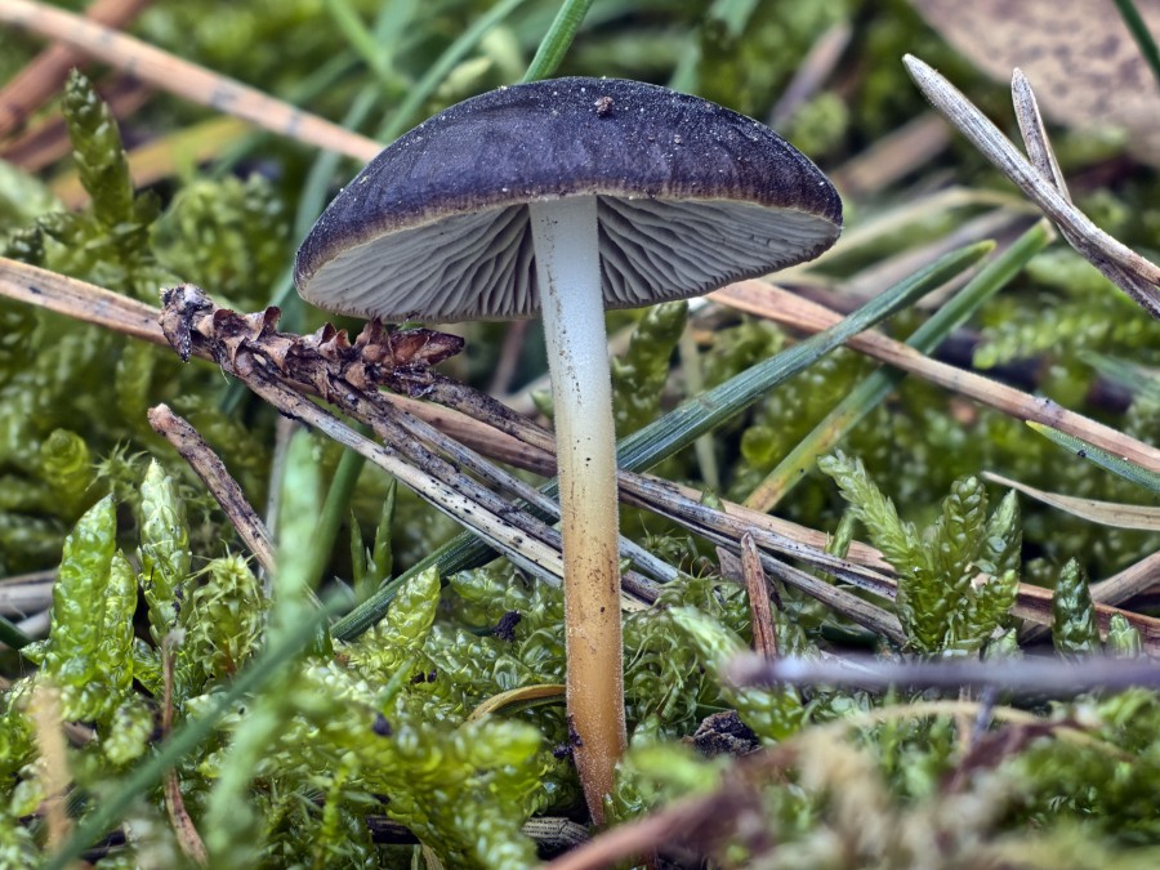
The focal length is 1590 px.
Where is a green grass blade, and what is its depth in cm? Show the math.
Position in the image: (692, 418)
Endpoints: (331, 629), (991, 248)
Apparent size = √((991 − 331)² + (629 − 248)²) = 762 px
True size ≈ 3.5 cm
Distance from the camera = focal length × true size / apparent size = 1590 × 3.5 / 762 = 7.3 cm
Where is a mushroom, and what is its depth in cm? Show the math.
Position in the image: (572, 259)
Endpoints: (567, 79), (593, 816)
Apparent size = √((593 − 567)² + (816 − 79)²) = 737 px
True size ≈ 3.0 cm
Distance from the camera = focal length × true size / apparent size = 1590 × 3.0 / 737 = 6.5 cm
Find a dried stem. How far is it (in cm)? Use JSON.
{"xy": [215, 482], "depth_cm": 7.0}
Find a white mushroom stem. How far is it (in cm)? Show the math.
Position in the image: (585, 480)
Endpoints: (565, 201), (601, 820)
Apparent size = √((601 − 565)² + (820 − 201)²) = 620 px
True size ≈ 2.5 cm
Distance from the camera = focal length × true size / apparent size = 1590 × 2.5 / 620 = 6.4 cm
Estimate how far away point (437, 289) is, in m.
0.075
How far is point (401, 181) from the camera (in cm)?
5.9
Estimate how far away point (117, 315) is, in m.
0.078
